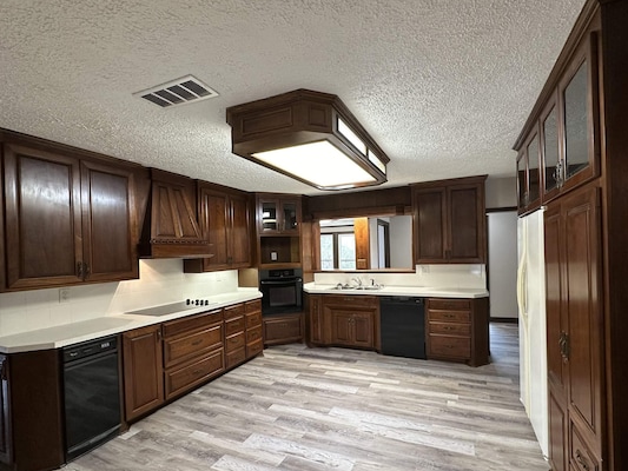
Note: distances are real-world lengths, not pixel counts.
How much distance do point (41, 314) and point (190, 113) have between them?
222 cm

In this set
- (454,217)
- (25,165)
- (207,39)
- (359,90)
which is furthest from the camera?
(454,217)

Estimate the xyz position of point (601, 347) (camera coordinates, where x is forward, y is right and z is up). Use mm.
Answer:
(1076, 1119, -438)

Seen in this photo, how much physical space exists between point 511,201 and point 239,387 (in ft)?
14.1

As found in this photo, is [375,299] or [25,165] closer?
[25,165]

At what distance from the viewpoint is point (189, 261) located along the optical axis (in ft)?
13.8

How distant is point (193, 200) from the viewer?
13.2ft

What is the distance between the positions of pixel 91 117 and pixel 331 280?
3943 mm

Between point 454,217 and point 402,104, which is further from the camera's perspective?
point 454,217

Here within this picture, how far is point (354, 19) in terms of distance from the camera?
1.25 m

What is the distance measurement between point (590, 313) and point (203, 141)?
9.00 feet

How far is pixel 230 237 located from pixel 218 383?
77.2 inches

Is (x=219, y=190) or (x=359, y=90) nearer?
(x=359, y=90)

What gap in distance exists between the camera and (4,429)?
2.27 meters

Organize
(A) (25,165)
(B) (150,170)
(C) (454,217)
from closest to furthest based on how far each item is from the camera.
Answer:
1. (A) (25,165)
2. (B) (150,170)
3. (C) (454,217)

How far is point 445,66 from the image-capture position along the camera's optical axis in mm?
1549

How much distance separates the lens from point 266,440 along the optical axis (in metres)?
2.40

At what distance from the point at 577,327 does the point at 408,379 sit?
2.44 meters

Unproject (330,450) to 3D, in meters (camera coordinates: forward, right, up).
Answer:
(2.22, 0.13, -1.63)

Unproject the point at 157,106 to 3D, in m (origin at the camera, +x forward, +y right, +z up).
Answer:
(2.02, -0.94, 0.78)

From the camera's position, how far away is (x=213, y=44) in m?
1.42

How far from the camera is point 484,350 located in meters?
3.69

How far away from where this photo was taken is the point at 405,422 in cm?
252
